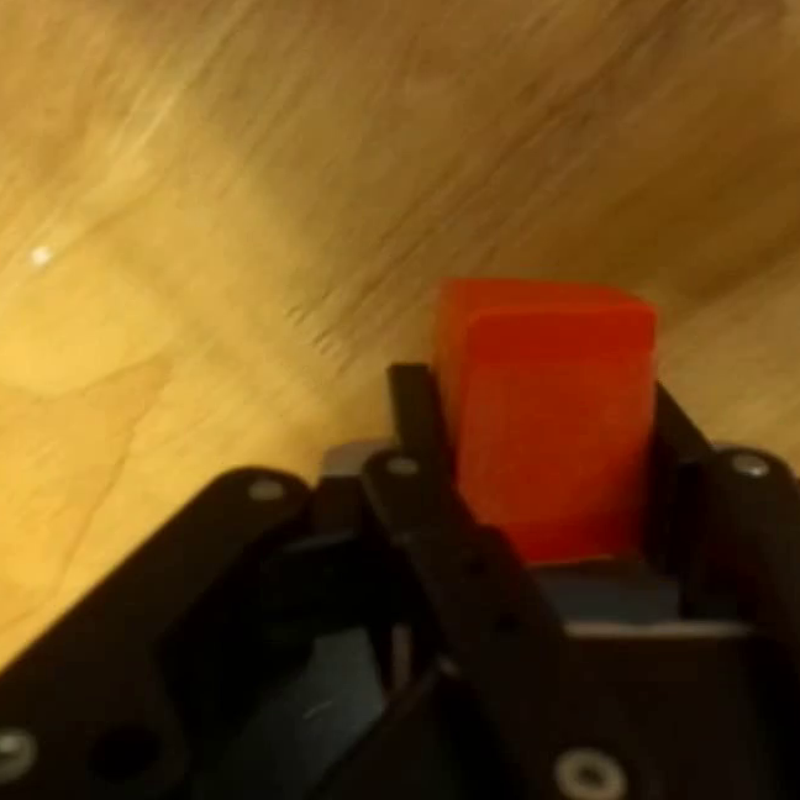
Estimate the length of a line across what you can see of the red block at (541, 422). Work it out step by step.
Actual size ≈ 3.3 cm
Edges: (447, 422), (653, 422)
Apparent size = 653 - 447 = 206 px
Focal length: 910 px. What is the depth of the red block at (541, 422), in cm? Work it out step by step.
Distance from the camera = focal length · actual size / apparent size = 910 · 3.3 / 206 = 14.6 cm
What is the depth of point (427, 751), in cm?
8.0
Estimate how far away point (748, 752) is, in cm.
8.0
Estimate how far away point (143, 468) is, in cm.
25.7
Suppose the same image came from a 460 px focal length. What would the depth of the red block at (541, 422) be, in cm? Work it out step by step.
Distance from the camera = focal length · actual size / apparent size = 460 · 3.3 / 206 = 7.4 cm
